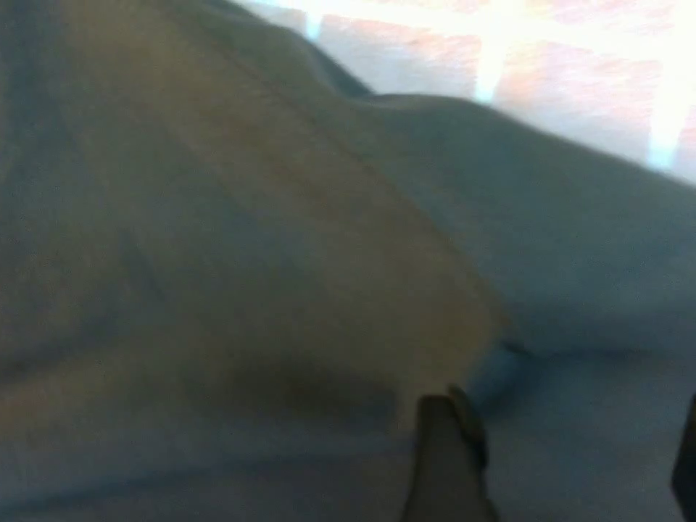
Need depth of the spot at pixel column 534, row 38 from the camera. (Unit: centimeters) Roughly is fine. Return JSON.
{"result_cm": 18}
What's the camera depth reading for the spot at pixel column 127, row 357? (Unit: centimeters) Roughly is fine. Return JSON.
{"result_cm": 18}
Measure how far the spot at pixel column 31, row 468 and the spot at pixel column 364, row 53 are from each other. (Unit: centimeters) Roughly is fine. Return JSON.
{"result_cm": 14}
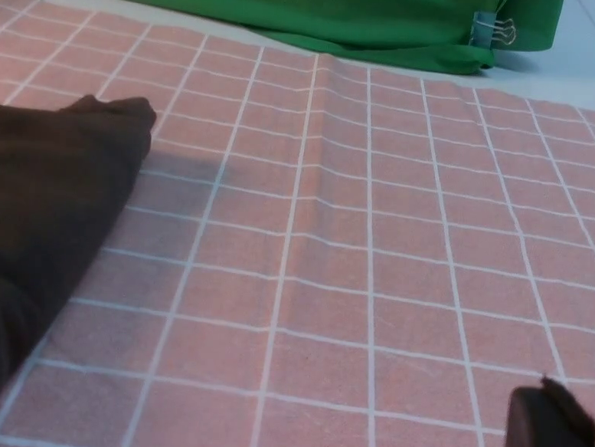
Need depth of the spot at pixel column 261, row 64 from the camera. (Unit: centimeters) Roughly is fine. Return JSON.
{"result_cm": 59}
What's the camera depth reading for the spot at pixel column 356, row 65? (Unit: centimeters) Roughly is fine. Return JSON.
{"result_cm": 62}
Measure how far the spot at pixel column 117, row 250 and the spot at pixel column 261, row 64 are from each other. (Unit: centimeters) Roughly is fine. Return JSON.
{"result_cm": 29}
